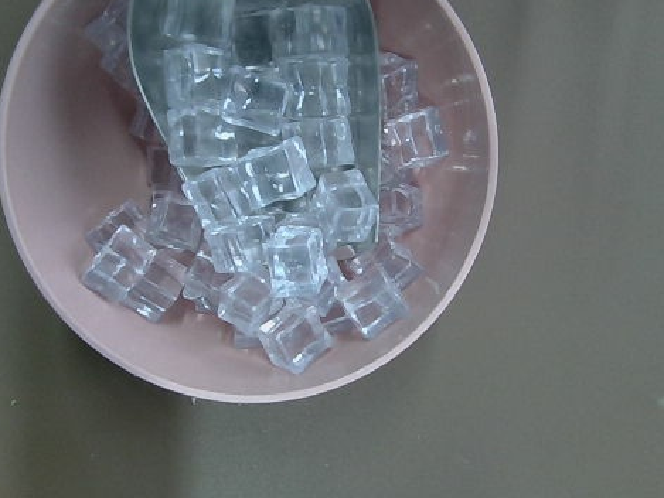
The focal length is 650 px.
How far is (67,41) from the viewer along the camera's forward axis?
274mm

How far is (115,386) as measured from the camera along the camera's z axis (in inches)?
14.23

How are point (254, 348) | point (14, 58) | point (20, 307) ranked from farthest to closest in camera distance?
point (20, 307) → point (254, 348) → point (14, 58)

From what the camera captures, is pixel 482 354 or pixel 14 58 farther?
pixel 482 354

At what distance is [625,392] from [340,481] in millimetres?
172

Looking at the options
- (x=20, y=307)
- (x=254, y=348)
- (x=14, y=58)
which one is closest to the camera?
(x=14, y=58)

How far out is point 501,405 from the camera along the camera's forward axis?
0.374 m

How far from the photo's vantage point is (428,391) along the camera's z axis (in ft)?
1.219

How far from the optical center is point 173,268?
0.997ft

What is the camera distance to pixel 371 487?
0.374 m

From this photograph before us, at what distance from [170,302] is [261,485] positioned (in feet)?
0.441

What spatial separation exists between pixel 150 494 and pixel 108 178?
17.9 cm

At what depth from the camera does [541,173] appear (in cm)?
36.6

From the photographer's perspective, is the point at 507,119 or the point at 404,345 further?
the point at 507,119

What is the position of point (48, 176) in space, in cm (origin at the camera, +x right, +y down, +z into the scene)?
(-12.2, -3.2, 28.3)

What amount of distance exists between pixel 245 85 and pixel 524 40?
0.564 feet

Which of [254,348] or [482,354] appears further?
[482,354]

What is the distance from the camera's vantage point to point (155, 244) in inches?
11.89

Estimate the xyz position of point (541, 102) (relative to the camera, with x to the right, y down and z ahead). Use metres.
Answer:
(0.116, -0.081, 0.363)

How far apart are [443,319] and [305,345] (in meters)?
0.108

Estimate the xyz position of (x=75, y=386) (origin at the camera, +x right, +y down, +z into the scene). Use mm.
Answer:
(-142, 76, 360)

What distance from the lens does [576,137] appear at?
366 mm
